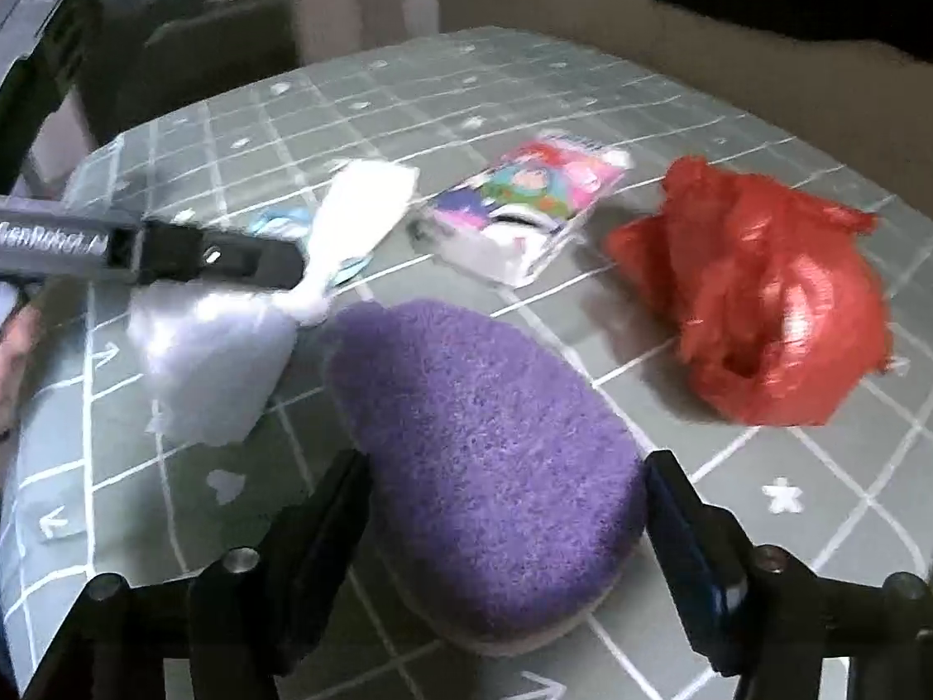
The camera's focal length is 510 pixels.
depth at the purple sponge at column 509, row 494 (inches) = 4
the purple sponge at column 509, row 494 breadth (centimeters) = 6
